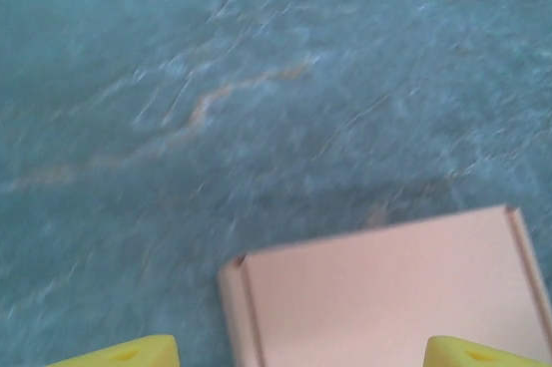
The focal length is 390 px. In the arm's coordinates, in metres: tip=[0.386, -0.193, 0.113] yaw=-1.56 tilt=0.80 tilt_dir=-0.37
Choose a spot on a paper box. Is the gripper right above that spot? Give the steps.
Paper box: at (381, 317)
Spot straight below the gripper: (246, 341)
Error right in the picture ≈ 0.057 m
Error up in the picture ≈ 0.008 m
Picture right, in the arm's axes = (cos(yaw), sin(yaw)) = (cos(-1.56), sin(-1.56)) = (0.011, -1.000)
Picture up, in the arm's axes = (-sin(yaw), cos(yaw)) = (1.000, 0.011)
Move = error right × picture right + error up × picture up = 0.057 × (0.011, -1.000) + 0.008 × (1.000, 0.011) = (0.009, -0.057) m
New position = tip + move = (0.386, -0.193) + (0.009, -0.057) = (0.395, -0.250) m
Distance to move = √(0.009² + (-0.057)²) = 0.058 m
Lined up (within 0.02 m)? 0.058 ≥ 0.02, so no
